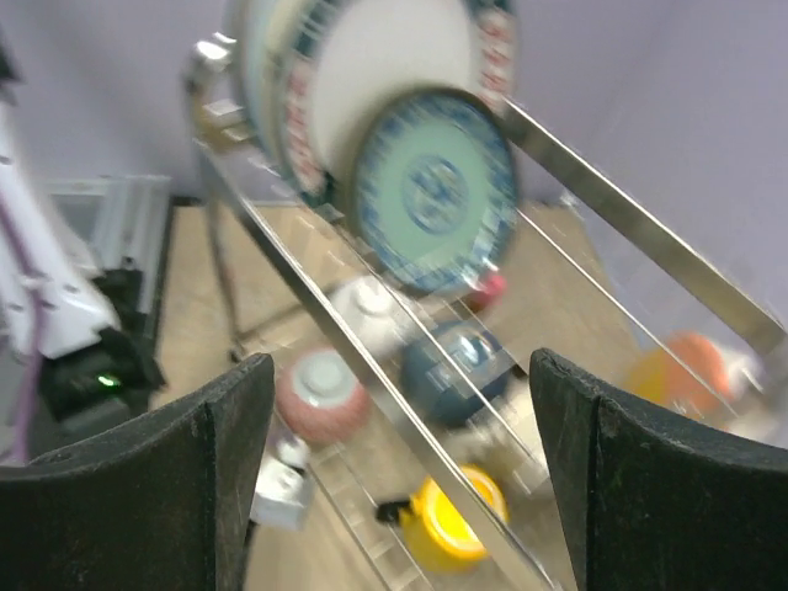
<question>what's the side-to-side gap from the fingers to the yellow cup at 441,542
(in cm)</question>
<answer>3.6 centimeters right</answer>
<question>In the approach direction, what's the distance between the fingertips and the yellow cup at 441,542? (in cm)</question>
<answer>1.9 centimeters</answer>
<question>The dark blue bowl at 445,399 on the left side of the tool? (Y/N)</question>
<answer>N</answer>
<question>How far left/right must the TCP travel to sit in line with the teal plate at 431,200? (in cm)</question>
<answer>2.3 centimeters right</answer>
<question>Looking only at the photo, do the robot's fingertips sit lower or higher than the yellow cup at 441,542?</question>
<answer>higher</answer>
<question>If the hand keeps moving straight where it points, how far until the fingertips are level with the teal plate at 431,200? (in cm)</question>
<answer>20.1 centimeters</answer>
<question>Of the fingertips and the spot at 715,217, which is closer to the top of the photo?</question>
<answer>the spot at 715,217</answer>
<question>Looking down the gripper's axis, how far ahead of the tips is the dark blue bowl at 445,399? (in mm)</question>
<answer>173 millimeters</answer>
